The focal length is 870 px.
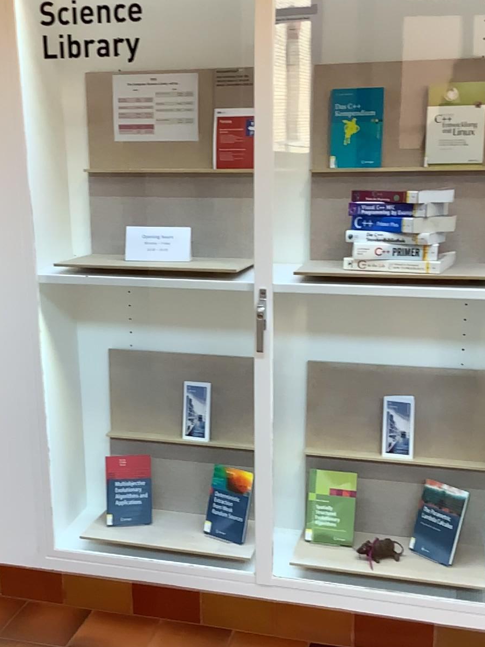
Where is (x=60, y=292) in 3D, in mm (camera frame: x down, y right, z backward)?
(-107, -637, -3036)

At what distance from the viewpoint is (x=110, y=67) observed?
2.92 meters

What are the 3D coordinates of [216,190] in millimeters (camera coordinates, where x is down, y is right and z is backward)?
(-439, -86, -2893)

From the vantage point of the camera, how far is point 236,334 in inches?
119

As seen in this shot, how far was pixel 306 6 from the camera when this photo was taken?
2.61 metres

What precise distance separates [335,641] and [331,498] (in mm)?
461

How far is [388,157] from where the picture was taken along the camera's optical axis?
2.73m

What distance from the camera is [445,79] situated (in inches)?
105

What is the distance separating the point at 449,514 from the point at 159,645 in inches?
41.0

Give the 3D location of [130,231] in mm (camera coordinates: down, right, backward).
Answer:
(-308, -375, -2918)

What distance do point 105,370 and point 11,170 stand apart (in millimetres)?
844

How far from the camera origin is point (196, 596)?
113 inches

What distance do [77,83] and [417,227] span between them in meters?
1.24

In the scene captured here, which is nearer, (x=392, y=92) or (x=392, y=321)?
(x=392, y=92)

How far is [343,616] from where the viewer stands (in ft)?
8.95

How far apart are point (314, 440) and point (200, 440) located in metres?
0.42

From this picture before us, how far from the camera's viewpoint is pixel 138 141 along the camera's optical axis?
293cm

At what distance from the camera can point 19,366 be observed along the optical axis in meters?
2.82

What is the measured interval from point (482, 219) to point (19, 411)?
160cm
